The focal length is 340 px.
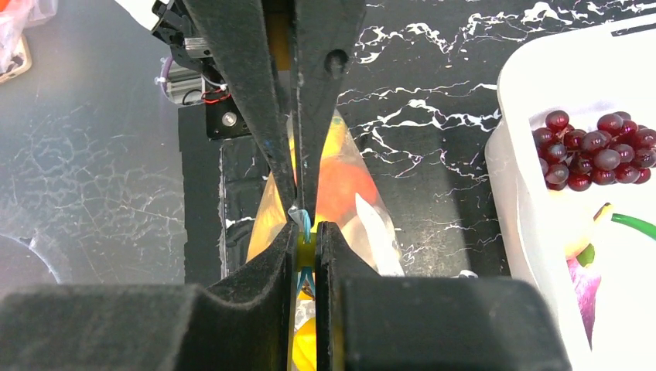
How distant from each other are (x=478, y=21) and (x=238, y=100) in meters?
0.429

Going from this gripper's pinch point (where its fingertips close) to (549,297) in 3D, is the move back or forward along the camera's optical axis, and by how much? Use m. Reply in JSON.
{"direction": "forward", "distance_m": 0.093}

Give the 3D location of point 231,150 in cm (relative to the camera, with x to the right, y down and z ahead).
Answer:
(-12.8, -5.1, 44.5)

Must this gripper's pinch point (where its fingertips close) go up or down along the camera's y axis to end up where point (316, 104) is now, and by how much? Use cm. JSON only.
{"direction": "up", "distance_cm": 4.7}

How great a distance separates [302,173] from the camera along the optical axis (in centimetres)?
13.4

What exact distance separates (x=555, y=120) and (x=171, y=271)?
47.2 centimetres

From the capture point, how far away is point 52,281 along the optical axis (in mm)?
451

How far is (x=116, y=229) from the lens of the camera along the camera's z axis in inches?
17.69

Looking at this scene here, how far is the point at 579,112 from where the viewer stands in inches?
14.22

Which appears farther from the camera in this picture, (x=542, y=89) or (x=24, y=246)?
(x=24, y=246)

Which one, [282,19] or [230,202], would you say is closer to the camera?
[282,19]

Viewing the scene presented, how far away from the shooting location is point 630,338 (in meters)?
0.337

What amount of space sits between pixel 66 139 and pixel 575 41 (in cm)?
62.4

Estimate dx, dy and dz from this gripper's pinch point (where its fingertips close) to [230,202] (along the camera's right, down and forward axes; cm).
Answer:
(-11.7, 0.1, 28.2)

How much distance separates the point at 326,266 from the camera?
0.093m

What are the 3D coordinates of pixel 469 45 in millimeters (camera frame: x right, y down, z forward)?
(180, -183, 425)

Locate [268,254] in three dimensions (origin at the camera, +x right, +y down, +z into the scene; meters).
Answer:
(-0.018, 0.020, 0.100)

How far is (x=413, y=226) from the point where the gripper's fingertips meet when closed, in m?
0.268

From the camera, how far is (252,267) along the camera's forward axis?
0.296 ft

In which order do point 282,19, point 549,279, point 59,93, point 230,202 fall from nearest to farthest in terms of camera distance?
point 282,19 < point 549,279 < point 230,202 < point 59,93

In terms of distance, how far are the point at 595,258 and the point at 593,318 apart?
60 mm

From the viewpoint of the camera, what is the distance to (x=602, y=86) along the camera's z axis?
1.024 feet

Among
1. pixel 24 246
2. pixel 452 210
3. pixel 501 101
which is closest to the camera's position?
pixel 501 101

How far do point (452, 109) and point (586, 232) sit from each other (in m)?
0.195

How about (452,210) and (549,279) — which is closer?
(549,279)

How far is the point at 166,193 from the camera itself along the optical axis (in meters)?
0.447

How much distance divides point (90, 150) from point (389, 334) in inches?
22.51
